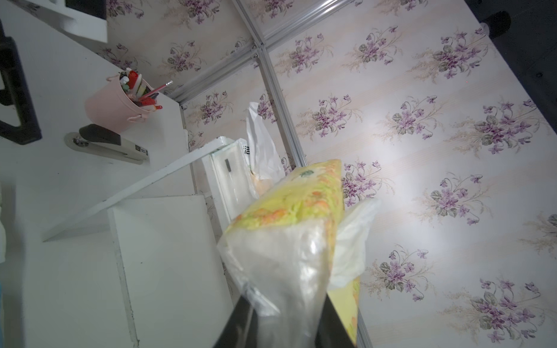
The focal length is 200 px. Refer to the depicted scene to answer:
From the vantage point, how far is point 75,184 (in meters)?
0.393

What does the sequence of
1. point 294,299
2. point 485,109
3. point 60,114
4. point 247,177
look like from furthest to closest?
point 485,109, point 60,114, point 247,177, point 294,299

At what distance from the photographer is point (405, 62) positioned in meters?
0.572

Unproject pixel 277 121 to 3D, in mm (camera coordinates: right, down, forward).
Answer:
(-4, -166, 676)

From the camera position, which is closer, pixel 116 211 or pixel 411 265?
pixel 116 211

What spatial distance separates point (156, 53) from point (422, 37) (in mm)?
807

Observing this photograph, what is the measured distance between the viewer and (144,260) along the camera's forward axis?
0.300 m

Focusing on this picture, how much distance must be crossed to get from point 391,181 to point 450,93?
26.5 cm

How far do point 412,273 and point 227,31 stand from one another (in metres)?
0.843

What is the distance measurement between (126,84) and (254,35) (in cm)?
41.4

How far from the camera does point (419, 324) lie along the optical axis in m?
0.477

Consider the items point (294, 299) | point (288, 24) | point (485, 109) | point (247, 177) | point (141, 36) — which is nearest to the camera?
point (294, 299)

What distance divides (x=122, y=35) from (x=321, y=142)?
64.7cm

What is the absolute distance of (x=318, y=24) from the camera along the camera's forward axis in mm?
666

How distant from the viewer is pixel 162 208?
1.175 ft

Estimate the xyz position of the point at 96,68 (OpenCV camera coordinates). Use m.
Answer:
(-0.471, -0.255, 0.522)

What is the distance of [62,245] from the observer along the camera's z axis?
346 millimetres

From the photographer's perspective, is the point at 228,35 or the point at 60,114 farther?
the point at 228,35

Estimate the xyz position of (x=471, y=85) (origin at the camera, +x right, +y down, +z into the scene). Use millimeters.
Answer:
(503, -216, 515)

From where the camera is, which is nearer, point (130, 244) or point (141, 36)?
point (130, 244)

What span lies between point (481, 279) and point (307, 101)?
607 millimetres

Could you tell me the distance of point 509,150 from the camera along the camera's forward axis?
471mm

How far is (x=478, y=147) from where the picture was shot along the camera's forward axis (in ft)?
1.617
